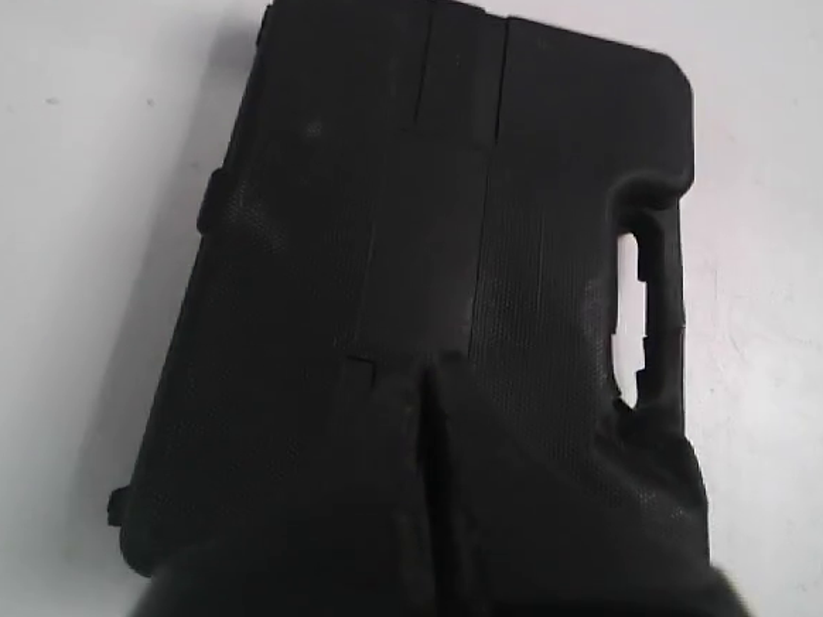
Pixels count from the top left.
Do you know how far the fingertips are from the black carrying case at pixel x=579, y=193? No need to be exact. 21 cm
